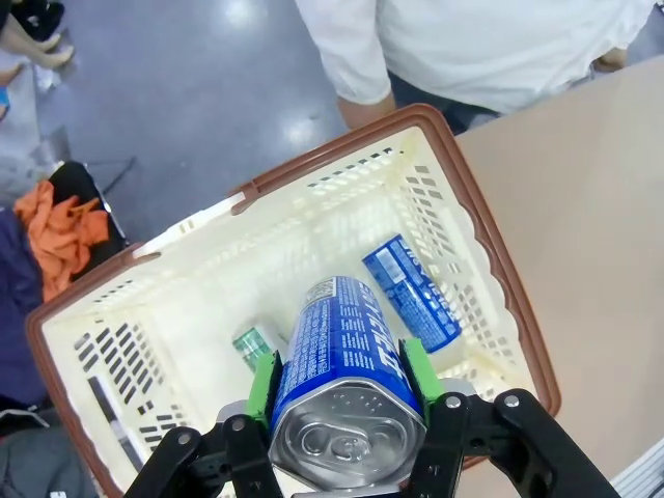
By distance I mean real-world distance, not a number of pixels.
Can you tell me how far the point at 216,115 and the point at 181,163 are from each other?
0.209 m

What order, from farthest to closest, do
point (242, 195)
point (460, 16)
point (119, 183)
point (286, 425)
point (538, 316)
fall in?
point (119, 183), point (538, 316), point (460, 16), point (242, 195), point (286, 425)

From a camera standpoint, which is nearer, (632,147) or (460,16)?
(460,16)

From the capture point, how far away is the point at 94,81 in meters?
1.226

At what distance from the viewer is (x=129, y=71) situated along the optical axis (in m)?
1.229

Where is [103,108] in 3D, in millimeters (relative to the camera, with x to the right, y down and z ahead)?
(-877, -587, 1221)

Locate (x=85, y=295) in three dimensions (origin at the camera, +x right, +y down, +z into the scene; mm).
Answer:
(-204, 32, 274)

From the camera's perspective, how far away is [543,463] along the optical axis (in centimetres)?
7.3

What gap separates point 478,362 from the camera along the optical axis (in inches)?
14.90

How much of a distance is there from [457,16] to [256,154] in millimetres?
954

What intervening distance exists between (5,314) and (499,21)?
1070mm

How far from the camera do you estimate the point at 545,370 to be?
0.228m

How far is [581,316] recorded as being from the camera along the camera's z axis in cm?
45.3

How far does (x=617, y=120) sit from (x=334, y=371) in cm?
67.0

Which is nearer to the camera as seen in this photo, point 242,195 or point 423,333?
point 242,195

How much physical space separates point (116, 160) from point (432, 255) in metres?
1.262

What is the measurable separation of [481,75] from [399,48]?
11.7 cm

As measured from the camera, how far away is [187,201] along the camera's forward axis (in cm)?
121.0

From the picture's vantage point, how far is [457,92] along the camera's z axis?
0.494 meters

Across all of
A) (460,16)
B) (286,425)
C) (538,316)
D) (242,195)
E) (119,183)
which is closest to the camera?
(286,425)

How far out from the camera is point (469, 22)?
35.7 centimetres

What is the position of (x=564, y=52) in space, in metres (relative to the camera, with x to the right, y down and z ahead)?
(0.325, -0.279, 0.383)

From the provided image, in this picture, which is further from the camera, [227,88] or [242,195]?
[227,88]
